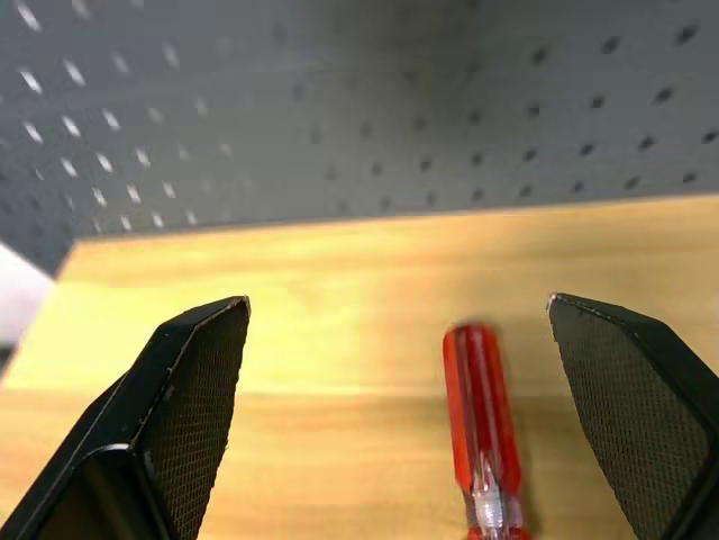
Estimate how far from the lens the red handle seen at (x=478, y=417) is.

0.18 metres

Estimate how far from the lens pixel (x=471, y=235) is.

0.24 metres

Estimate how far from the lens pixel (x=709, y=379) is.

0.06 metres

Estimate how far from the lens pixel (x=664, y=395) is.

0.06 metres

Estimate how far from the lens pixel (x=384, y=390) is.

0.20 metres

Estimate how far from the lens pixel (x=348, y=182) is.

0.25 metres

